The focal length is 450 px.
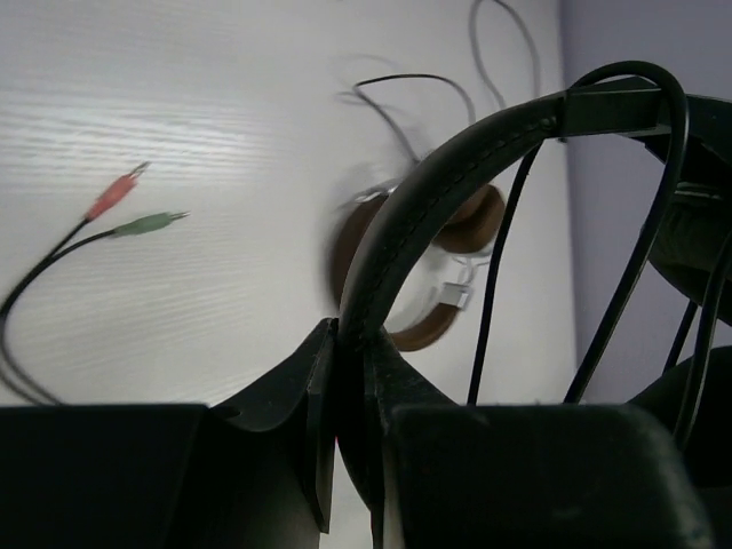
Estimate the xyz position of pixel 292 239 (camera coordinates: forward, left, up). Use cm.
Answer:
(35.3, 6.1, 3.3)

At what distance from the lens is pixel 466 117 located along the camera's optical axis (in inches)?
20.20

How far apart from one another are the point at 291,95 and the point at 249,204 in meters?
0.096

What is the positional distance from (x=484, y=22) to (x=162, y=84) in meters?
0.419

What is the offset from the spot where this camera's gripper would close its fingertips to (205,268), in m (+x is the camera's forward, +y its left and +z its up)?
(0.155, 0.106, 0.025)

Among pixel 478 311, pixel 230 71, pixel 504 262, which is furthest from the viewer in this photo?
pixel 504 262

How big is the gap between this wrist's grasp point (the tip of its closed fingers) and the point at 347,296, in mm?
35

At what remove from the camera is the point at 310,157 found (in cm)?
36.3

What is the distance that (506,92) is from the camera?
22.64 inches

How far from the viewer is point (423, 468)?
0.031 meters

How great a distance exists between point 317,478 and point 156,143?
0.873ft

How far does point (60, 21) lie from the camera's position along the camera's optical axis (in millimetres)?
244

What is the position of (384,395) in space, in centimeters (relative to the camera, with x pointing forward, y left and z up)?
(8.3, -0.3, -2.1)

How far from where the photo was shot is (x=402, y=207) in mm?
109

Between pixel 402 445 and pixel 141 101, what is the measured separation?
307 mm

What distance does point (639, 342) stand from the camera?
69.0 centimetres

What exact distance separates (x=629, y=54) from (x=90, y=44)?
2.248ft

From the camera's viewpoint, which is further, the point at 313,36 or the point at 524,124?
the point at 313,36

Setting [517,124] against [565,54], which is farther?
[565,54]

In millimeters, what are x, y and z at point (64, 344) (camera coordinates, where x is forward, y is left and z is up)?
(248, 171, -36)

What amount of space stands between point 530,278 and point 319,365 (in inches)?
22.70

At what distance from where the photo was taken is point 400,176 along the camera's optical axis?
439 mm

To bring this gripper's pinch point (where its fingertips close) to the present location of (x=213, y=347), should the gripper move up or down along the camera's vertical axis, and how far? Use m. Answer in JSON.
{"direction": "down", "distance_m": 0.030}

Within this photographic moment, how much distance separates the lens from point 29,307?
23.7 cm

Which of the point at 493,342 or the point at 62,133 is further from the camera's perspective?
the point at 493,342

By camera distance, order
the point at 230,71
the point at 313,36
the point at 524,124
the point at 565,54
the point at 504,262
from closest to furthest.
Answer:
the point at 524,124
the point at 230,71
the point at 313,36
the point at 504,262
the point at 565,54

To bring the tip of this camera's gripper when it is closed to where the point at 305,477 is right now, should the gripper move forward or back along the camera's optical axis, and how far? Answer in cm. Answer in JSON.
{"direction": "back", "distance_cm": 7.9}
